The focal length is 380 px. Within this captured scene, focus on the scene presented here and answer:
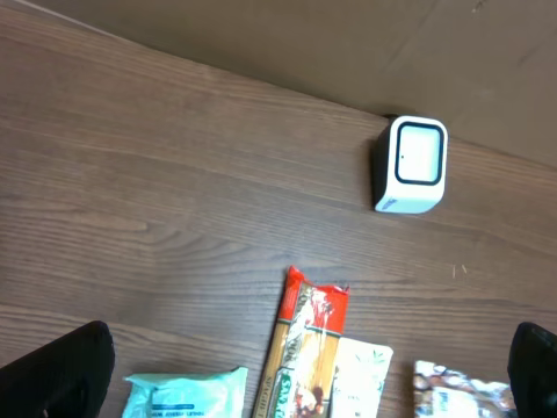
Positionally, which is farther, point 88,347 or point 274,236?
point 274,236

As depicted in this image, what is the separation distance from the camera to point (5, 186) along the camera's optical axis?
1.559 feet

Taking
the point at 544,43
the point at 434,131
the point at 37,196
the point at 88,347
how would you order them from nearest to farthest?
the point at 88,347 → the point at 544,43 → the point at 37,196 → the point at 434,131

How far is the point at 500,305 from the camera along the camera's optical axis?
547 mm

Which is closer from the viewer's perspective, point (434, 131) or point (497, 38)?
point (497, 38)

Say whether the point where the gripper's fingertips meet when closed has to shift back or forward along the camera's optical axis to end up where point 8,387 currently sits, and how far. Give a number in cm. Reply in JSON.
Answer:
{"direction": "back", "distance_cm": 2.7}

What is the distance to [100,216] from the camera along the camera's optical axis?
0.484 meters

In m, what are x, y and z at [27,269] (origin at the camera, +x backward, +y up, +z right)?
(-0.452, -0.070, -0.287)

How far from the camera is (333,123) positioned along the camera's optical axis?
58.7 centimetres

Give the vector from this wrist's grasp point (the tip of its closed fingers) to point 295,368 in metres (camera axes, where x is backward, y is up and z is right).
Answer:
(-0.342, -0.152, 0.014)

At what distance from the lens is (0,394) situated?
6.6cm

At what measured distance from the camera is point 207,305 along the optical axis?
47.4 cm

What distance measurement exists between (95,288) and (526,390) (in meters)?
0.469

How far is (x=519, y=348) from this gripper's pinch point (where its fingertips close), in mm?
50

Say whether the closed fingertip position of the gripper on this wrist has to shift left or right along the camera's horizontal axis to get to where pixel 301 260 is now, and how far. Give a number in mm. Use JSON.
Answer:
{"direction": "right", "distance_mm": 25}

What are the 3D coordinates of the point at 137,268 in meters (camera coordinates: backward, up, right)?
(-0.473, -0.073, -0.171)

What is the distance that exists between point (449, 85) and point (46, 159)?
54.3 centimetres

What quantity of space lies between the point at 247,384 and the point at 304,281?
140 mm

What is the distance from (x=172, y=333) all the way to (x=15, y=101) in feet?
1.180

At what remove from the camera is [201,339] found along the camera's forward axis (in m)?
0.461

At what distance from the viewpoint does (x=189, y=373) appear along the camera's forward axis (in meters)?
0.448

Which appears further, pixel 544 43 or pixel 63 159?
pixel 63 159

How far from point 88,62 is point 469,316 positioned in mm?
654

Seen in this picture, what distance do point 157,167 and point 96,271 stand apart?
0.489ft

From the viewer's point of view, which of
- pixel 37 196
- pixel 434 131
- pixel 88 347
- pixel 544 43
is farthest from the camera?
pixel 434 131

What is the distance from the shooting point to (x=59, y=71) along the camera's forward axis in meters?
0.531

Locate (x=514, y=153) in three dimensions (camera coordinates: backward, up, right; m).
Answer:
(-0.633, 0.098, 0.418)
